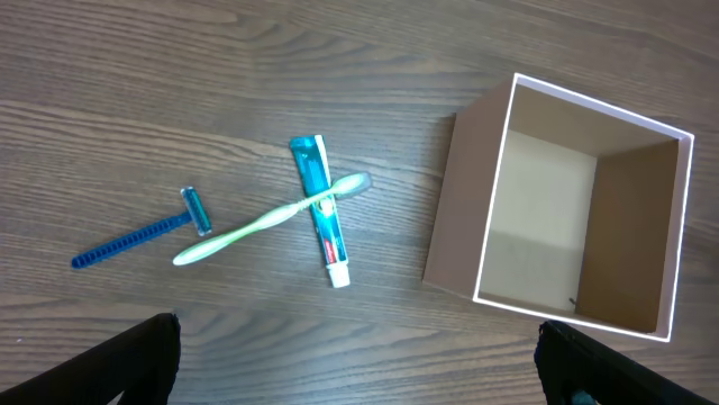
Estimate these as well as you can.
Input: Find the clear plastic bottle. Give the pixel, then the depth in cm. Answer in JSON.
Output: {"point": null, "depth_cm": null}
Input: If I'm looking through this camera, how far away is the green toothbrush? [cm] Answer in JSON.
Output: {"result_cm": 33.4}
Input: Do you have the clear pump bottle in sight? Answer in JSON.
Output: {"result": false}
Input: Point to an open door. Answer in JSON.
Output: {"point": null}
Input: At which pixel can you see a blue razor, and how far away, in cm? Answer in JSON.
Output: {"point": [140, 232], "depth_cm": 31.3}
Input: So how far away from us is the small toothpaste tube in this picture? [cm] Answer in JSON.
Output: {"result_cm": 33.7}
